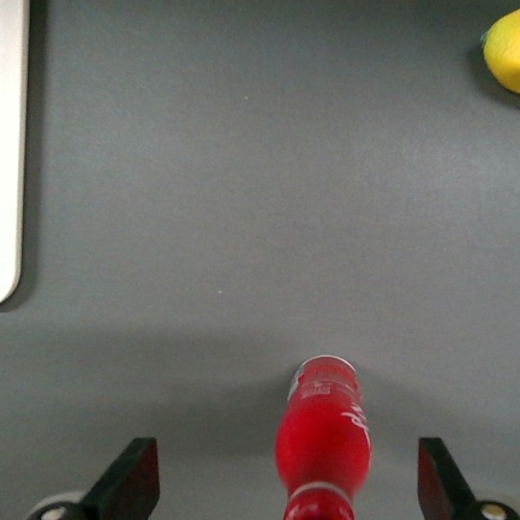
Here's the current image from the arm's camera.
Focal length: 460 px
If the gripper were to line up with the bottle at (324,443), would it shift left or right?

right

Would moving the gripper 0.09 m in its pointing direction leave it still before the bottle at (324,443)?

no

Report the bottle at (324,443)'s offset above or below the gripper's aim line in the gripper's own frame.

down: 0.027 m

